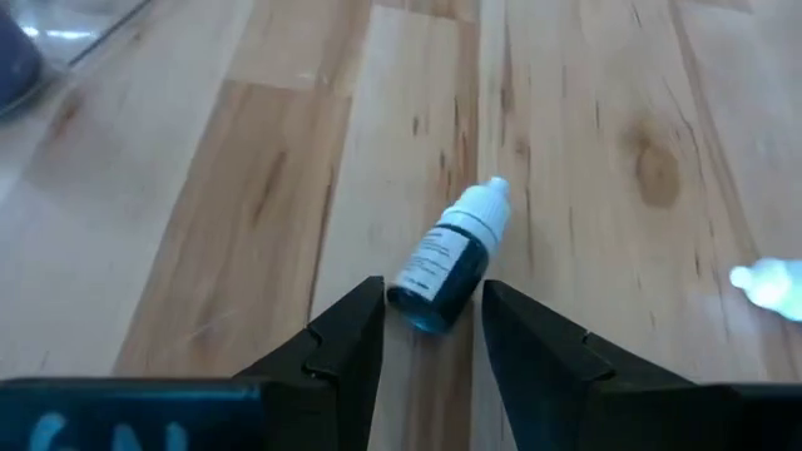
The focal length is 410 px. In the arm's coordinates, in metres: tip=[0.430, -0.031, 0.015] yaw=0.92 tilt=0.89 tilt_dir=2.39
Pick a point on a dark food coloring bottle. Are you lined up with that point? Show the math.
Dark food coloring bottle: at (450, 264)
Going straight down, the gripper lands at: (441, 299)
Gap right in the image ≈ 0.001 m
Gap up in the image ≈ 0.004 m
Image right, in the arm's axes = (cos(yaw), sin(yaw)) = (cos(0.92), sin(0.92)) = (0.606, 0.796)
Image up, in the arm's axes = (-sin(yaw), cos(yaw)) = (-0.796, 0.606)
Move = gap right × image right + gap up × image up = 0.001 × (0.606, 0.796) + 0.004 × (-0.796, 0.606) = (-0.003, 0.003) m
Target = tip + move = (0.430, -0.031) + (-0.003, 0.003) = (0.427, -0.028) m
Distance to move = √((-0.003)² + 0.003²) = 0.004 m
Lined up (within 0.02 m)? 0.004 < 0.02, so yes
